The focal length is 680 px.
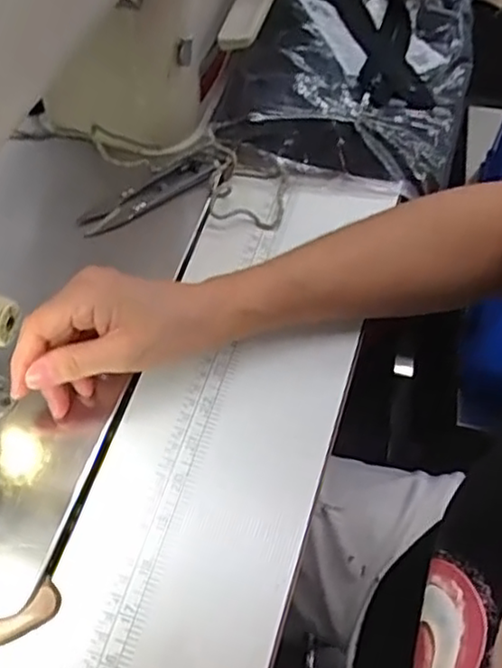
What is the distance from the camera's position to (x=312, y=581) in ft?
1.81

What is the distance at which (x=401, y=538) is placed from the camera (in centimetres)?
53.8

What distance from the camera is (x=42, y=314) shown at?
356 mm

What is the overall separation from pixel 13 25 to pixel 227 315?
325mm

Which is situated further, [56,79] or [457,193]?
[56,79]

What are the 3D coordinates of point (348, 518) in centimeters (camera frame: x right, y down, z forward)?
(7.9, 15.0, 54.5)

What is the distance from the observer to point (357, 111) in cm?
49.4

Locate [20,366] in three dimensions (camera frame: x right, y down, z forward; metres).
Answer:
(-0.124, 0.017, 0.361)

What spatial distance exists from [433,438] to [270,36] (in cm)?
77.8

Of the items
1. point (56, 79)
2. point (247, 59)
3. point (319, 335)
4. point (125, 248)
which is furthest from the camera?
point (56, 79)

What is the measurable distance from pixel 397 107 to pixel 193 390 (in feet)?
0.83

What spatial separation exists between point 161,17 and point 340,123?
13.5 cm

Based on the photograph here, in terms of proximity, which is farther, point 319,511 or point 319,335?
point 319,511

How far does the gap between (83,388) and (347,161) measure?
24.1 cm

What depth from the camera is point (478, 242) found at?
1.390 feet

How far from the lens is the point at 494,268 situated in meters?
0.43

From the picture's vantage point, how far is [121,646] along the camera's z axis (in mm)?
323

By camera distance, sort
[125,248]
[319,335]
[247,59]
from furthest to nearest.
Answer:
[247,59], [125,248], [319,335]

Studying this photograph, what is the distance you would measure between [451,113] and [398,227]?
0.16m

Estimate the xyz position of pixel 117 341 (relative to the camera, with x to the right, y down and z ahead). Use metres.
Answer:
(-0.071, 0.004, 0.362)

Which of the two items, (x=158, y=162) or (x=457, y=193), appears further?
(x=158, y=162)

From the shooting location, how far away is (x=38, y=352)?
14.18 inches

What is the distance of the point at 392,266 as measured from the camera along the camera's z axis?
426mm
